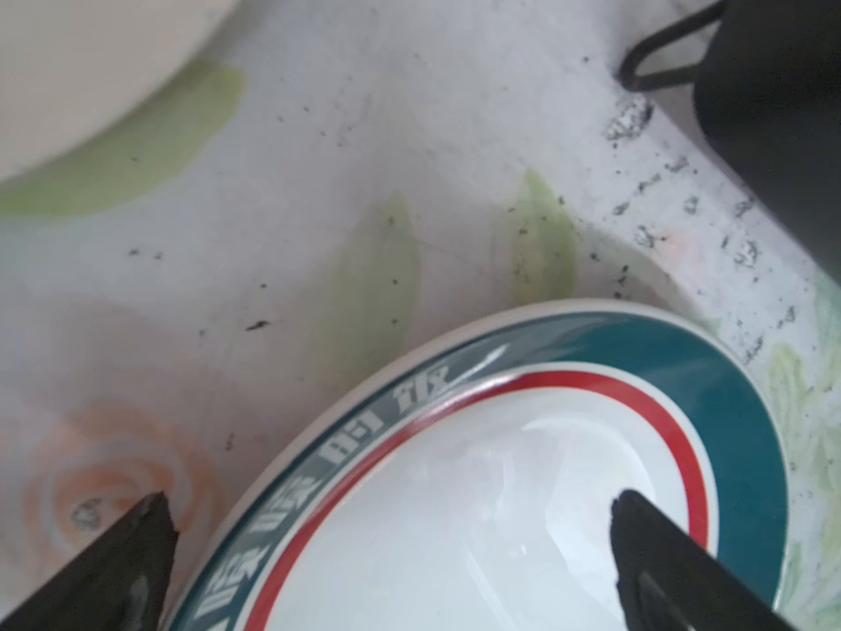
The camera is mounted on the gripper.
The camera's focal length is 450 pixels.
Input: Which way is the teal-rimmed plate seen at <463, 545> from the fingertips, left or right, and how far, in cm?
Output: right by 2.1 cm
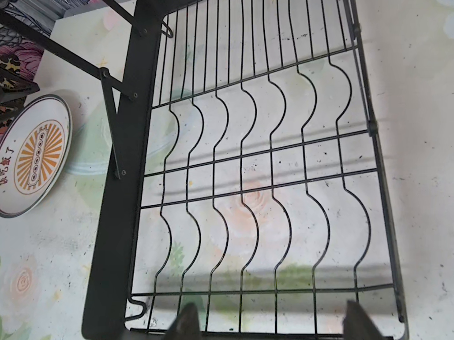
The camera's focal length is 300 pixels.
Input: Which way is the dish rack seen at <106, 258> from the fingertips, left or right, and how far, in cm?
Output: left by 16.6 cm
